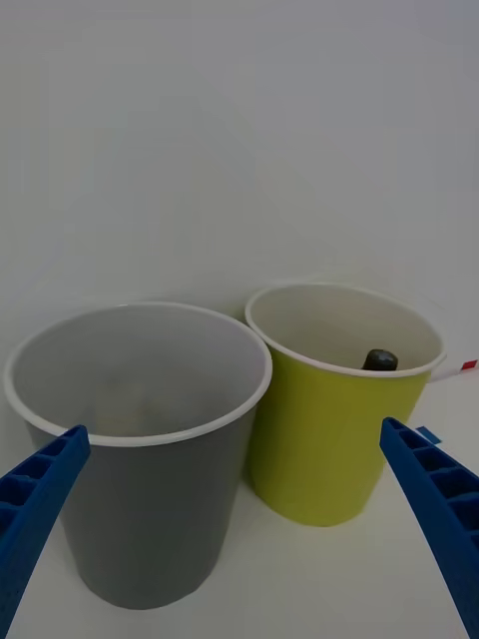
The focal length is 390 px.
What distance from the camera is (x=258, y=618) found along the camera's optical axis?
0.358m

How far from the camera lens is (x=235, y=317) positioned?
482mm

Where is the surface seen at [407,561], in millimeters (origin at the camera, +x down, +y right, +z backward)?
(257, 182, -417)

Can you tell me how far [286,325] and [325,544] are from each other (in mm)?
250

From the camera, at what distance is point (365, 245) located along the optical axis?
523 mm

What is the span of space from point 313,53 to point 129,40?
0.605 feet

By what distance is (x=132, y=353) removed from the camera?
42.4cm

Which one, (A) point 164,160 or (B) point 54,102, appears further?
(A) point 164,160

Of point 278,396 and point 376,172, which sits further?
point 376,172

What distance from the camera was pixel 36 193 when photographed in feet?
1.113

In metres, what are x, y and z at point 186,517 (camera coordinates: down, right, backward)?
(0.153, -0.041, -0.305)

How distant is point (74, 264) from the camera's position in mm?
376

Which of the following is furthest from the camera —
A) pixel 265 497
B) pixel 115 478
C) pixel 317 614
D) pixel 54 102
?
pixel 265 497

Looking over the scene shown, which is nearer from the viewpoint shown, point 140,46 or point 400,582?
point 140,46

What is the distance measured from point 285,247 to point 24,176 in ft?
0.915

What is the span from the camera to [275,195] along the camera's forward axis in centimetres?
43.7

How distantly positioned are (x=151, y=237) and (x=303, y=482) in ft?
0.990

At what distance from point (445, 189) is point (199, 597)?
58.1cm

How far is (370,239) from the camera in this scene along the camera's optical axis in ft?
1.712

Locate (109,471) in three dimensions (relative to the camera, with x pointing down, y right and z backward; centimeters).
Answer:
(9.6, -8.3, -25.1)

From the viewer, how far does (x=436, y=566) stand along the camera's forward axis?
0.415 metres

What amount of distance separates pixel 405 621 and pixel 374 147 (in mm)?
501

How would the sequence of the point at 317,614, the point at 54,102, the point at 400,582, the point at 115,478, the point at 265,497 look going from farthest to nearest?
the point at 265,497 → the point at 400,582 → the point at 317,614 → the point at 54,102 → the point at 115,478
